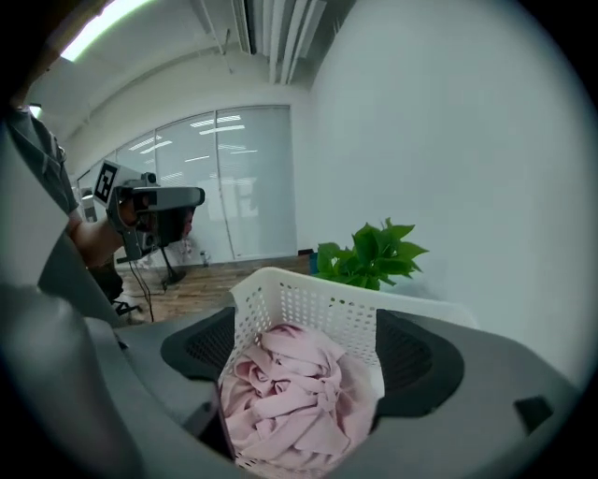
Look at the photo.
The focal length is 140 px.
### I'm trying to figure out how much farther back the spot at pixel (175, 280) is than the spot at pixel (398, 150). Any idea?
~1.21 metres

### Point to the basket.
(308, 287)

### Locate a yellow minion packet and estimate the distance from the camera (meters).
no yellow minion packet in view

